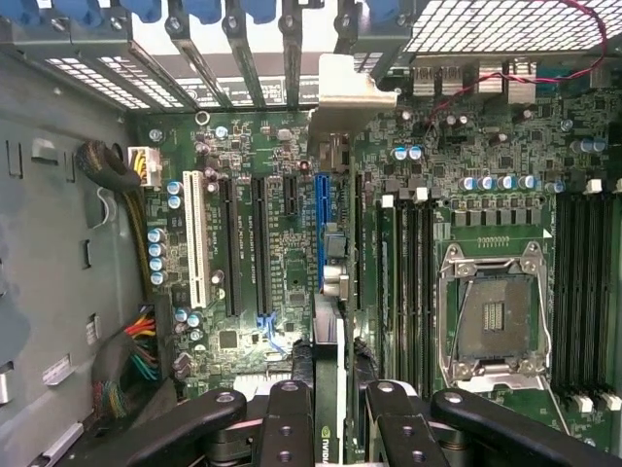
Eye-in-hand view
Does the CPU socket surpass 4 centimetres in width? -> yes
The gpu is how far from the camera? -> approximately 12.6 centimetres
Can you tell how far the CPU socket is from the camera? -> approximately 26.3 centimetres
